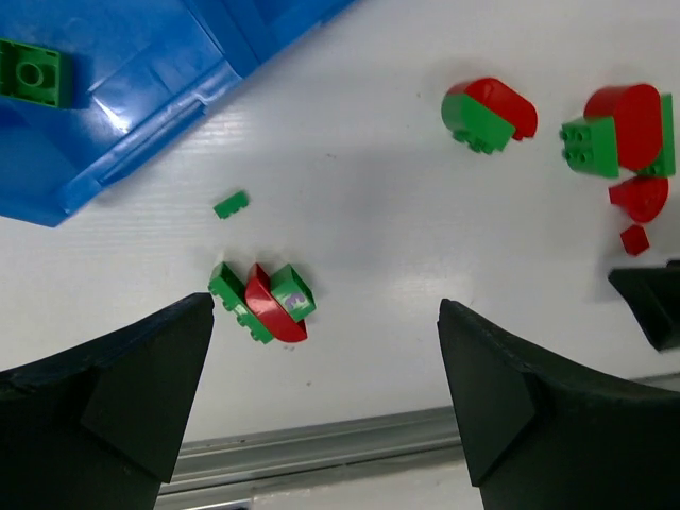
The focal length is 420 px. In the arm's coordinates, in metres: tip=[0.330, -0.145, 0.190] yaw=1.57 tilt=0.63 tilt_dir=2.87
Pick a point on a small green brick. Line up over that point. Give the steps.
Small green brick: pixel (289, 289)
Going straight down, the gripper lands at: (288, 217)
Gap right in the image ≈ -0.003 m
Gap up in the image ≈ -0.047 m
Image right, in the arm's axes = (cos(yaw), sin(yaw)) = (cos(1.57), sin(1.57)) = (0.001, 1.000)
Image up, in the arm's axes = (-sin(yaw), cos(yaw)) = (-1.000, 0.001)
Move = gap right · image right + gap up · image up = -0.003 · (0.001, 1.000) + (-0.047) · (-1.000, 0.001) = (0.047, -0.003) m
Goal = tip + move = (0.330, -0.145) + (0.047, -0.003) = (0.377, -0.148) m
Length of the move = √(0.047² + (-0.003)²) = 0.047 m
Lined up to begin with (within 0.02 m)? 0.047 ≥ 0.02, so no
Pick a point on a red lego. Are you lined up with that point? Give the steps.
Red lego: pixel (291, 332)
Going straight down, the gripper lands at: (288, 217)
Gap right in the image ≈ -0.002 m
Gap up in the image ≈ -0.081 m
Image right, in the arm's axes = (cos(yaw), sin(yaw)) = (cos(1.57), sin(1.57)) = (0.001, 1.000)
Image up, in the arm's axes = (-sin(yaw), cos(yaw)) = (-1.000, 0.001)
Move = gap right · image right + gap up · image up = -0.002 · (0.001, 1.000) + (-0.081) · (-1.000, 0.001) = (0.081, -0.002) m
Goal = tip + move = (0.330, -0.145) + (0.081, -0.002) = (0.411, -0.147) m
Length of the move = √(0.081² + (-0.002)²) = 0.081 m
Lined up (within 0.02 m)? 0.081 ≥ 0.02, so no
